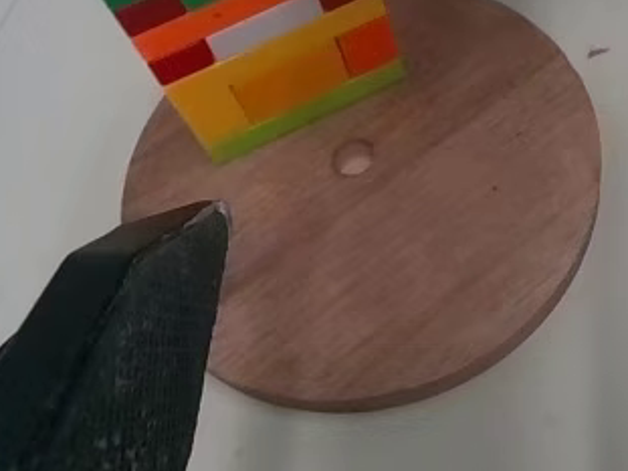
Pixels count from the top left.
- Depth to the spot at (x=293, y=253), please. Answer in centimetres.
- 21.7 cm
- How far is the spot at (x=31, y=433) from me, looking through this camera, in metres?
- 0.065 m
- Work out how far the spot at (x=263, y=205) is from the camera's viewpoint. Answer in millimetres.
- 227 mm
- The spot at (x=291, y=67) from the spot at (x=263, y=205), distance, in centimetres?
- 3.9 cm
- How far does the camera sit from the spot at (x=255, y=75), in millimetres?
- 213 mm
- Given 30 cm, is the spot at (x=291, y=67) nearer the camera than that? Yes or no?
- yes
